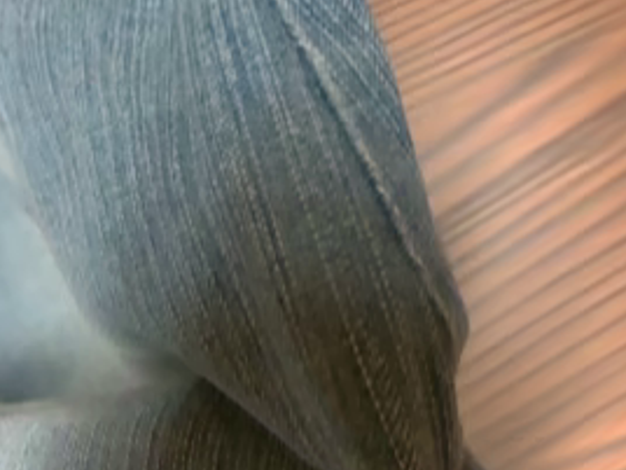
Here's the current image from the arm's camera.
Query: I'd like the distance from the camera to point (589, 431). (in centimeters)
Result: Looks like 24.0 centimeters.
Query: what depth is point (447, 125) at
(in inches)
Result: Point (447, 125) sits about 9.9 inches away.
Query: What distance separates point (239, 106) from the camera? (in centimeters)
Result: Close to 25.1 centimeters.
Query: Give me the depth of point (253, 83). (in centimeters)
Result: I'd estimate 25.1 centimeters.
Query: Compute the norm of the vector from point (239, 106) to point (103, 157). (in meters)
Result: Estimated: 0.045 meters.
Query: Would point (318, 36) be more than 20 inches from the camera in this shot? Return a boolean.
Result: False
